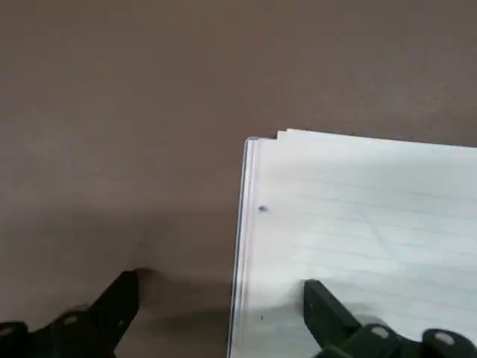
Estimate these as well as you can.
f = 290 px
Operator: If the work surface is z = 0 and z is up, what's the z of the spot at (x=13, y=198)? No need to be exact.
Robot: Its height is 0 cm.
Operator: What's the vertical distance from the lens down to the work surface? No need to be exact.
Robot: The camera is at 15 cm.
